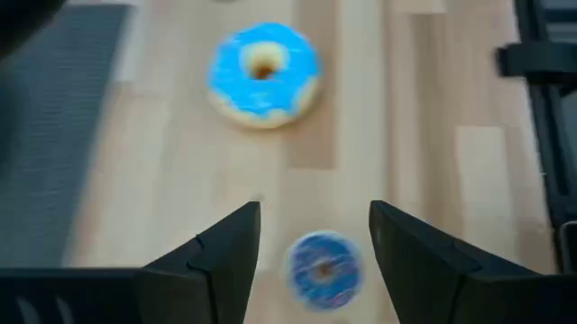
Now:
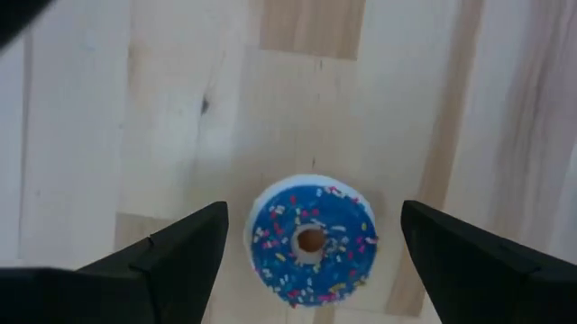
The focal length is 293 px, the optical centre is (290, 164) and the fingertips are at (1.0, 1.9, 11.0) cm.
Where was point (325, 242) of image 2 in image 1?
[333, 268]
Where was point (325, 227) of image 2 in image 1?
[331, 260]
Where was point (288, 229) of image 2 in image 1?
[311, 262]
